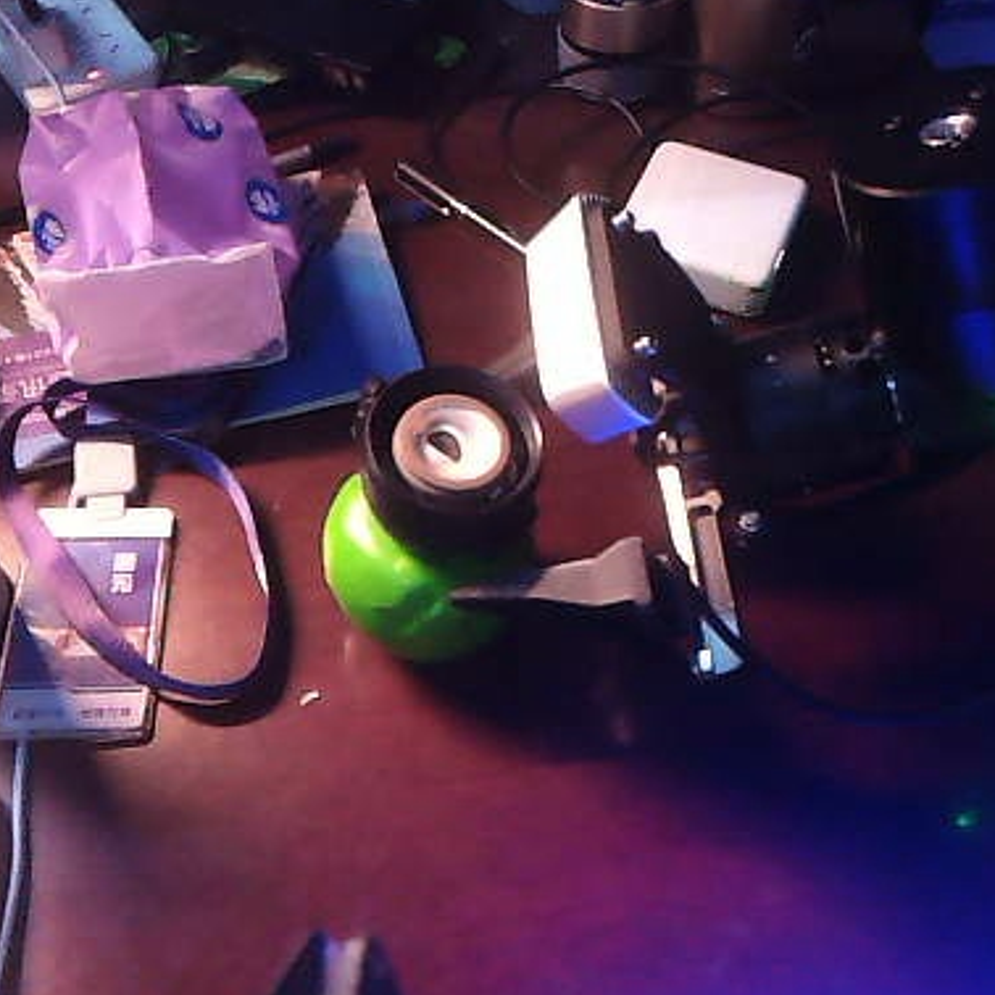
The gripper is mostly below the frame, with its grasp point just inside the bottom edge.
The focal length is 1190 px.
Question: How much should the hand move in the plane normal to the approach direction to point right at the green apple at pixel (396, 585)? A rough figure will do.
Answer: 2 cm to the left, 16 cm down

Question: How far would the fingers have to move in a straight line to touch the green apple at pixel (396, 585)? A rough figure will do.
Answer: 33 cm

